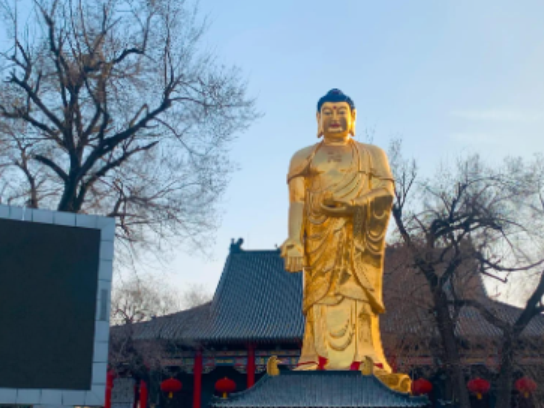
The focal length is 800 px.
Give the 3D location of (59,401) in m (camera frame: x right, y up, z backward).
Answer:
(-2.91, -2.70, -11.02)

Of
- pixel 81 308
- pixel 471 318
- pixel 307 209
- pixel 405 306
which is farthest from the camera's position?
pixel 471 318

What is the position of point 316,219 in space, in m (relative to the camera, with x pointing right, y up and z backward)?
(0.77, -0.27, -13.66)

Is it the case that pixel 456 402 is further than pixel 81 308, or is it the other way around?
pixel 456 402

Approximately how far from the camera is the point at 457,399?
61.3 ft

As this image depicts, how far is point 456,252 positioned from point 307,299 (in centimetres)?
567

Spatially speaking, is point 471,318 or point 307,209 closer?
point 307,209

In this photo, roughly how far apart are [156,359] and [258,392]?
1355cm

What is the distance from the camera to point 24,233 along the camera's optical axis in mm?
11489

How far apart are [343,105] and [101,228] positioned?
4756 millimetres

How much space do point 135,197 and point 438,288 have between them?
23.6 ft

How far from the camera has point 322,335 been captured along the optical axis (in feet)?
43.1

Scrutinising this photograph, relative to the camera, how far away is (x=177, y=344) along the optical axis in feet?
77.9

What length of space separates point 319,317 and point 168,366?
12379 millimetres

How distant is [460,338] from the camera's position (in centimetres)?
2153

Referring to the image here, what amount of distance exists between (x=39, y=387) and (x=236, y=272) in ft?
58.5

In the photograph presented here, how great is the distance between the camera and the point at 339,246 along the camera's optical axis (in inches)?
532

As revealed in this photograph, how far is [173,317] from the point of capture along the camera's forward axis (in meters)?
25.5

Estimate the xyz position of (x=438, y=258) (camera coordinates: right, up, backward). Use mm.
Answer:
(3873, -1274, -18523)

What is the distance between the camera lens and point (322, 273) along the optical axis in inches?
533

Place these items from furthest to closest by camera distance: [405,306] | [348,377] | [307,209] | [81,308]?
[405,306]
[307,209]
[81,308]
[348,377]

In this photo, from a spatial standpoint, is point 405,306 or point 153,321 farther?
point 153,321

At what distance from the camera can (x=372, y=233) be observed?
44.0 ft
